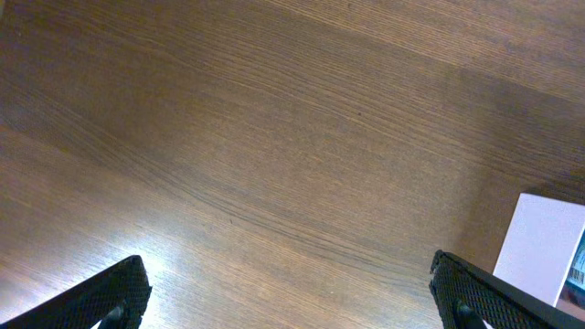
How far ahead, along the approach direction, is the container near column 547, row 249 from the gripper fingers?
roughly 14.4cm
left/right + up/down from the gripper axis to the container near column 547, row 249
right 24.1cm / down 12.1cm
